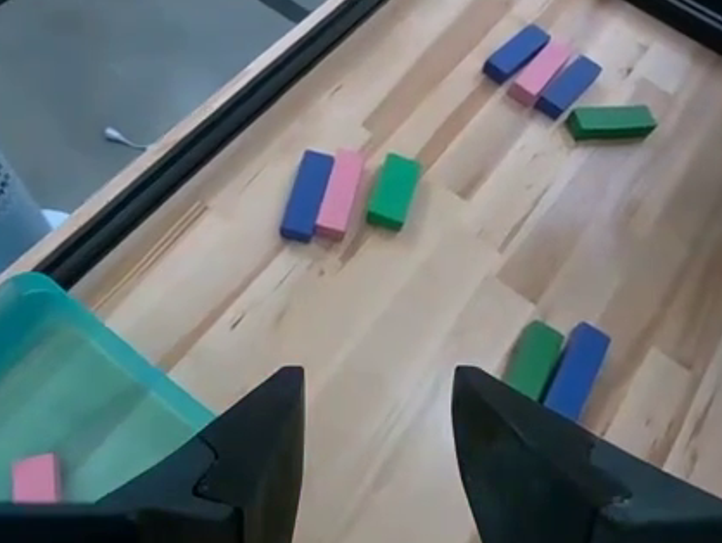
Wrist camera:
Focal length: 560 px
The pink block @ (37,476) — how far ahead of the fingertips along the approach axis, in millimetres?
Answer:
about 178 mm
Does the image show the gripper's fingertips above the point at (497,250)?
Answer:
no
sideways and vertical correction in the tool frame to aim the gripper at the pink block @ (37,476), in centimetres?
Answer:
18.8 cm to the left / 15.9 cm down
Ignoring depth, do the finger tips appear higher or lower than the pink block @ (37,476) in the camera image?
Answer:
higher
